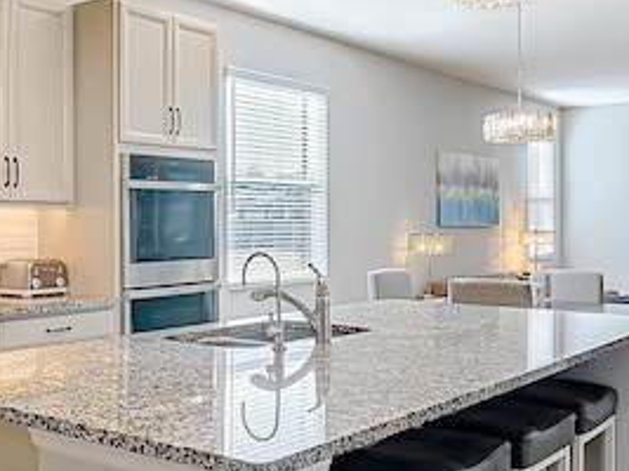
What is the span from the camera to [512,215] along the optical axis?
10.6m

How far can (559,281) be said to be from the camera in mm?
6209

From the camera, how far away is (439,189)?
8634mm

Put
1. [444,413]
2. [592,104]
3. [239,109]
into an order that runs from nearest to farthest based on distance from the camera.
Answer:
[444,413] < [239,109] < [592,104]

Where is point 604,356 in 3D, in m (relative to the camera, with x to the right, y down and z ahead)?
(1.15, 0.49, 3.69)

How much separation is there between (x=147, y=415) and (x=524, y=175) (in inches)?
382

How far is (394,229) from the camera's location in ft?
25.8

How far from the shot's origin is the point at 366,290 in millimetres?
7306

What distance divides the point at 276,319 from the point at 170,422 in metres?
1.12

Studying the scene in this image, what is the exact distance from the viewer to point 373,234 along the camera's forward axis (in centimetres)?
754

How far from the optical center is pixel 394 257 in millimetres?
7839

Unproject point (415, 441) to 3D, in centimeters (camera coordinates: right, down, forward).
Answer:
(28, 59, 260)

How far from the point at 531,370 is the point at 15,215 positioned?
2.95 meters

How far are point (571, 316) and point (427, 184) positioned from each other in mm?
4813

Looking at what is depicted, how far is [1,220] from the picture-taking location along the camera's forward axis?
435 centimetres

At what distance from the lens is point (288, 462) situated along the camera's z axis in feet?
4.89

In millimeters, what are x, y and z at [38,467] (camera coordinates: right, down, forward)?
(-599, 504, 1858)

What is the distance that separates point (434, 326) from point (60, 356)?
146cm

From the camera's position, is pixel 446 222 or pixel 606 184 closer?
pixel 446 222

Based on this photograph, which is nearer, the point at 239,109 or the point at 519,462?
the point at 519,462

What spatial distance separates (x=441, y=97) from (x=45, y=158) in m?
5.30

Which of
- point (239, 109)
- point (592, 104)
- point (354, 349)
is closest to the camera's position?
point (354, 349)

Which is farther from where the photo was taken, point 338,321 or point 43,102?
point 43,102
